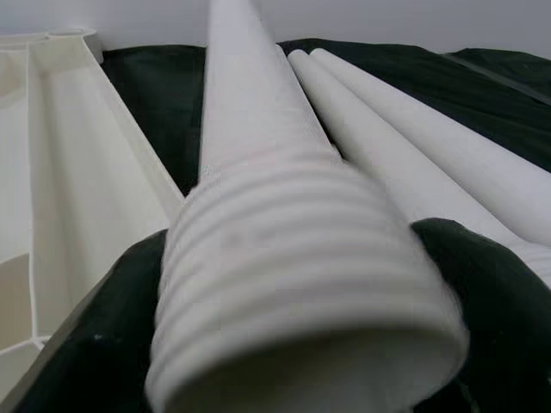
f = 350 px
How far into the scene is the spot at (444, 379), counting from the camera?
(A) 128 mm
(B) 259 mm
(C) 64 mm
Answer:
(C)
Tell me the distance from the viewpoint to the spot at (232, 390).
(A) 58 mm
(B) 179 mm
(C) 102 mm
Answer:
(A)
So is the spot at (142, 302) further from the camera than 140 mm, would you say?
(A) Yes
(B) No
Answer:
(B)
